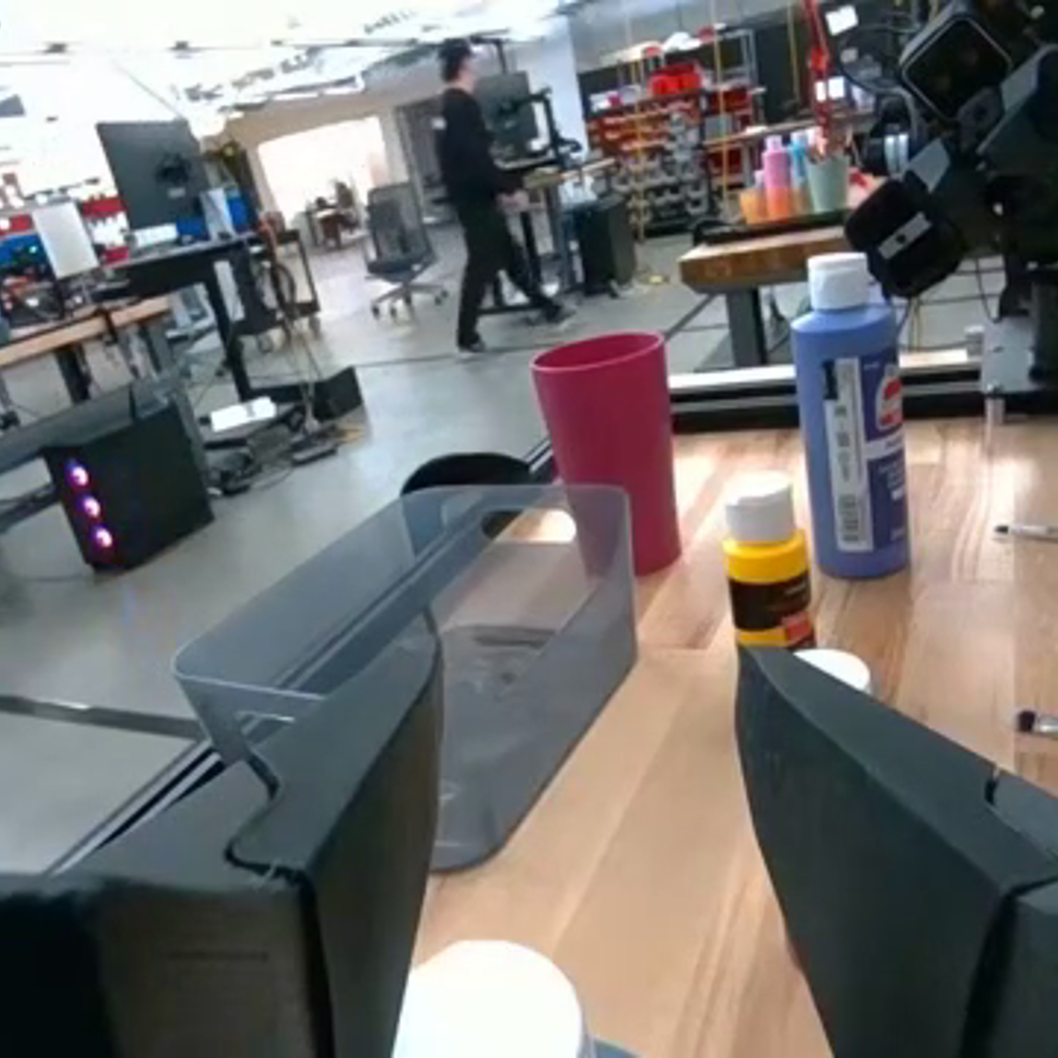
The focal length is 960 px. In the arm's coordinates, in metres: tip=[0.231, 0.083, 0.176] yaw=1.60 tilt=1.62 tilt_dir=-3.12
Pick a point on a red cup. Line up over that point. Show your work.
Red cup: at (601, 377)
Going straight down, the gripper lands: below the image
Offset right in the image ≈ 0.032 m
Offset up in the image ≈ 0.412 m
Image right, in the arm's axes = (cos(yaw), sin(yaw)) = (cos(1.60), sin(1.60)) = (-0.029, 1.000)
Image up, in the arm's axes = (-sin(yaw), cos(yaw)) = (-1.000, -0.029)
Move = offset right × image right + offset up × image up = 0.032 × (-0.029, 1.000) + 0.412 × (-1.000, -0.029) = (-0.413, 0.020) m
Goal = tip + move = (0.231, 0.083) + (-0.413, 0.020) = (-0.182, 0.103) m
Distance to move = √((-0.413)² + 0.020²) = 0.413 m
Lined up to begin with (within 0.02 m)? 0.413 ≥ 0.02, so no
